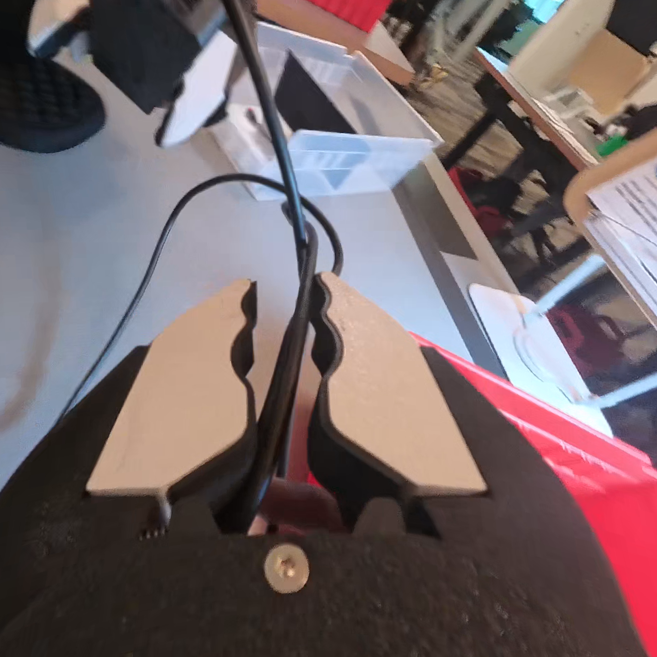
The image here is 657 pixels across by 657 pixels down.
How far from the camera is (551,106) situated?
1931 millimetres

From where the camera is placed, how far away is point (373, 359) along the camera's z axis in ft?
0.304

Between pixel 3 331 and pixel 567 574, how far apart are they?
29.2 cm

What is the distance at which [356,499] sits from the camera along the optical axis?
0.245 feet

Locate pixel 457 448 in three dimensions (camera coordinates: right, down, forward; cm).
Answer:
(2.3, 2.2, 7.4)

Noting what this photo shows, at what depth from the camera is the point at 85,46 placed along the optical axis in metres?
0.208

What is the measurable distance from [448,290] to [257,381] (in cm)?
33.1

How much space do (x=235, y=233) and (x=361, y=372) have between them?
12.68 inches

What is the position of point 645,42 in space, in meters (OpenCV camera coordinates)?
(1.244, -1.146, 1.574)

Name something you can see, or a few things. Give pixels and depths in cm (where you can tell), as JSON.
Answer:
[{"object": "hub", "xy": [141, 21], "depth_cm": 13.1}, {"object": "clear plastic tray", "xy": [347, 150]}, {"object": "doubled cable", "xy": [283, 391]}]

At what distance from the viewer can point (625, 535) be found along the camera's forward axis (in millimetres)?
356

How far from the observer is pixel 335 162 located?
16.87 inches

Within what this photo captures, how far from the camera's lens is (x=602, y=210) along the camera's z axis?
0.456 meters

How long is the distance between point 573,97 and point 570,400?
2.002 meters

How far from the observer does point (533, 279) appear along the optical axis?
2.054 meters
